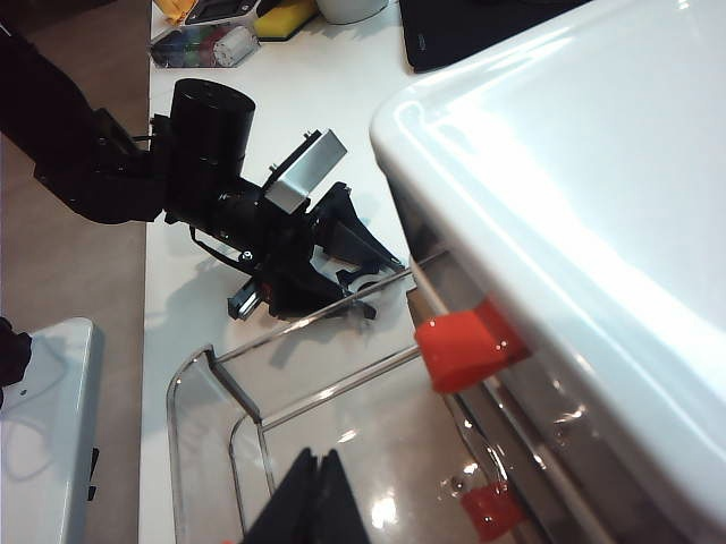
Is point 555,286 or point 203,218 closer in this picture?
point 555,286

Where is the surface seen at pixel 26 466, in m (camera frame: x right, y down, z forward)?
(-0.275, 0.158, 0.414)

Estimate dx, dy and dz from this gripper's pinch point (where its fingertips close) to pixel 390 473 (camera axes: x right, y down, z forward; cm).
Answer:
(2.2, 9.1, 23.2)

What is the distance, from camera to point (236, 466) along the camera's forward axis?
14.13 inches

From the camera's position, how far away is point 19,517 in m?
0.383

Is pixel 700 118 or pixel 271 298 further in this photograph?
pixel 271 298

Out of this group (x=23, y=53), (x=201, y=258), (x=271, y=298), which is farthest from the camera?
(x=201, y=258)

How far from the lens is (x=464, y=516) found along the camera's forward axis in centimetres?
29.9

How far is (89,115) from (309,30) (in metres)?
0.604

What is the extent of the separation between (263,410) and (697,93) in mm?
342

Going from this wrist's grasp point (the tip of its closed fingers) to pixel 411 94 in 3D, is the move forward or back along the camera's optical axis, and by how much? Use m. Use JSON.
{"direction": "forward", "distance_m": 0.042}

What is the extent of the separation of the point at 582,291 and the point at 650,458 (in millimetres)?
28

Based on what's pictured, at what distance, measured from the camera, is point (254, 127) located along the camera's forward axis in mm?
693

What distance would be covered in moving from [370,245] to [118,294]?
1.498 metres

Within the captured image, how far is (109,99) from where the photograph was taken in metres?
2.686

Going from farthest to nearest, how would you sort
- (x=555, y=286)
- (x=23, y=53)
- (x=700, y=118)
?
(x=23, y=53) → (x=700, y=118) → (x=555, y=286)

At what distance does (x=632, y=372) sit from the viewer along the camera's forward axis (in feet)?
0.254

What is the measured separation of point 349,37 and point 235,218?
51.8cm

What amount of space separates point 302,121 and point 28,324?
60.02 inches

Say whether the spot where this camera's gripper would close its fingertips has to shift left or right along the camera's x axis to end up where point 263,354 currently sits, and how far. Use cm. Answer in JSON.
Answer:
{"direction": "left", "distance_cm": 7.8}

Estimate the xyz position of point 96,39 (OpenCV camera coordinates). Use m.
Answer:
(-1.818, -1.544, 3.454)

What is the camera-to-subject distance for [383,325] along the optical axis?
0.408 m

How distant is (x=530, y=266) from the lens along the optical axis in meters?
0.094

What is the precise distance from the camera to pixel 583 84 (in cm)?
12.6

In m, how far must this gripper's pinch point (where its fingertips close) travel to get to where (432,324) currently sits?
0.042

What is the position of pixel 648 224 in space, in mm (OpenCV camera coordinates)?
(51, -8, 96)

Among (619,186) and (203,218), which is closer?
(619,186)
